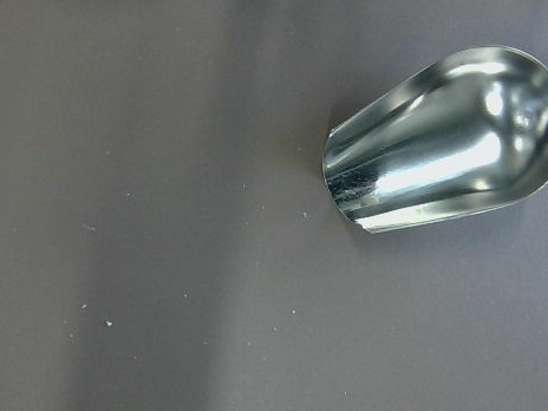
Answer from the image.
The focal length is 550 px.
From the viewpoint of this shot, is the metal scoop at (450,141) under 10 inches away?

no

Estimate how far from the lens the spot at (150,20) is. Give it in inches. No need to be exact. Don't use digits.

fourteen inches

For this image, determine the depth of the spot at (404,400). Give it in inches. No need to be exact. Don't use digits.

fourteen inches

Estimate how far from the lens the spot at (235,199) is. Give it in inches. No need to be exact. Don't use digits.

fourteen inches

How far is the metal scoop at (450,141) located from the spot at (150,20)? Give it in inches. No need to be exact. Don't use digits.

eight inches

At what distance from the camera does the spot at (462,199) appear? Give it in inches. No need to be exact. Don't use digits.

thirteen inches

